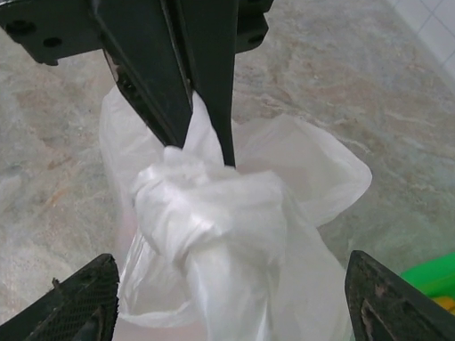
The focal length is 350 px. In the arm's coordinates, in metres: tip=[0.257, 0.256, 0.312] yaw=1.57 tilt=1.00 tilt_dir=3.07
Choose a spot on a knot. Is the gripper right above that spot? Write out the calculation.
Knot: pixel (204, 209)
Spot straight below the gripper: (198, 331)
Offset right in the image ≈ -0.009 m
Offset up in the image ≈ 0.014 m
Image right, in the arm's axes = (cos(yaw), sin(yaw)) = (cos(1.57), sin(1.57)) = (0.001, 1.000)
Image up, in the arm's axes = (-sin(yaw), cos(yaw)) = (-1.000, 0.001)
Move = offset right × image right + offset up × image up = -0.009 × (0.001, 1.000) + 0.014 × (-1.000, 0.001) = (-0.014, -0.009) m
New position = tip + move = (0.257, 0.256) + (-0.014, -0.009) = (0.243, 0.247) m
Distance to move = √((-0.014)² + (-0.009)²) = 0.017 m
Lined up (within 0.02 m)? 0.017 < 0.02, so yes
